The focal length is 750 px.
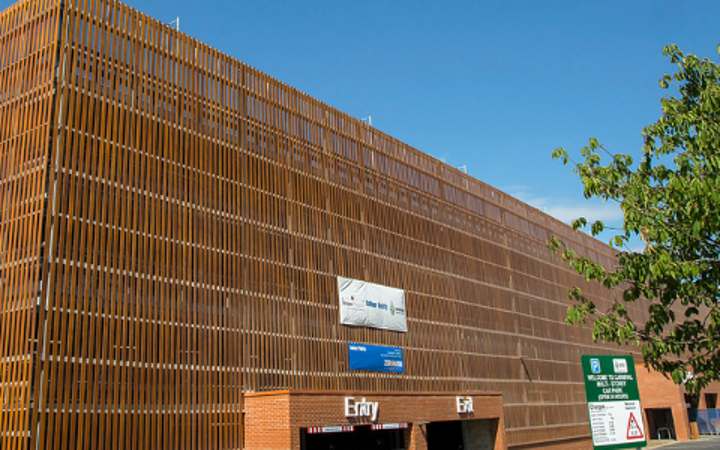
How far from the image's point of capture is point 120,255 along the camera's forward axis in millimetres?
21852

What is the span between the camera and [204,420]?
23.4m

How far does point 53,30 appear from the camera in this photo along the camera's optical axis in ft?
72.4

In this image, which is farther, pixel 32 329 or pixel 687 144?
pixel 32 329

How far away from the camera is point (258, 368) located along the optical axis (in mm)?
26007

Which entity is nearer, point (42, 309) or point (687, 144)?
point (687, 144)

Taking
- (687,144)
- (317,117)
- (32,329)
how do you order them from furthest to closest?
(317,117) → (32,329) → (687,144)

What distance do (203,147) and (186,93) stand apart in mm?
1997

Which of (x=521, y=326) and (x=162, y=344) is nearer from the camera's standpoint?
(x=162, y=344)

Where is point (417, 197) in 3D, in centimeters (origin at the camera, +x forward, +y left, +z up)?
(3903, -292, 151)

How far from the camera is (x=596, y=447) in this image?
13.7 metres

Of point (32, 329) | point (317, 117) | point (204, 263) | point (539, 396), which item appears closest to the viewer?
point (32, 329)

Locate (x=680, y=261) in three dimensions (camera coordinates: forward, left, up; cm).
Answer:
(915, -377, -41)

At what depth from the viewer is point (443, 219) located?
40.9 m

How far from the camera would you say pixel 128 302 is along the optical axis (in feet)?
71.3

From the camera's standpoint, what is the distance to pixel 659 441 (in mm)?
58834

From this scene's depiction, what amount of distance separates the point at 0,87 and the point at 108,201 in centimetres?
568

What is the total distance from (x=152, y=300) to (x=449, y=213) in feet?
73.5

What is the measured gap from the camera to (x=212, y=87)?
89.1 feet

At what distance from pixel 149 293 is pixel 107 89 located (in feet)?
21.2

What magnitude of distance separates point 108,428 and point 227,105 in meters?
12.3

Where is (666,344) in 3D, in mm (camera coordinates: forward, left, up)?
(9283, -3638, -1393)

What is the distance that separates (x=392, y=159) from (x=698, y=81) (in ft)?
92.4
